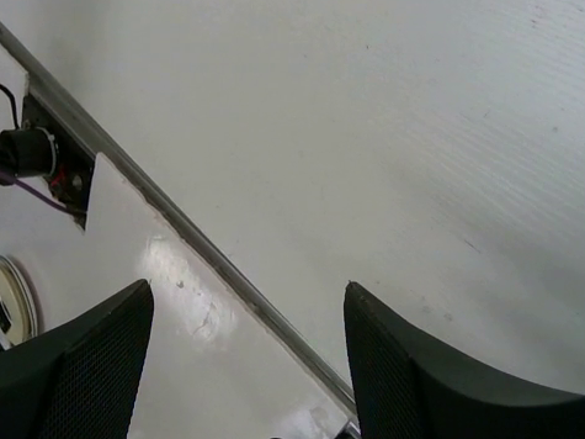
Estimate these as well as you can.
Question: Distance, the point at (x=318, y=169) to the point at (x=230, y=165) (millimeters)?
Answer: Around 96 mm.

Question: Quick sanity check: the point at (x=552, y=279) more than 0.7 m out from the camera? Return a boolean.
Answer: False

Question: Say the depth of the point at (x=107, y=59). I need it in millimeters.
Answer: About 526 mm from the camera.

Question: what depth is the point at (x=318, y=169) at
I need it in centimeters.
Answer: It's about 36.9 cm away.

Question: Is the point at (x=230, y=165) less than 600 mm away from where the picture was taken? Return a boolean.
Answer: True

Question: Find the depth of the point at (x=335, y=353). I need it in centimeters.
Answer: Its depth is about 38.9 cm.

